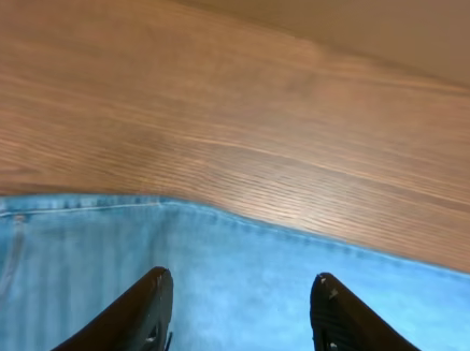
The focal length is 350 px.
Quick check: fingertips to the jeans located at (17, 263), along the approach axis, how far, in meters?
0.212
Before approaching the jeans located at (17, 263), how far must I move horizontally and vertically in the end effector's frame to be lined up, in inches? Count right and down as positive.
-9.5, 7.4
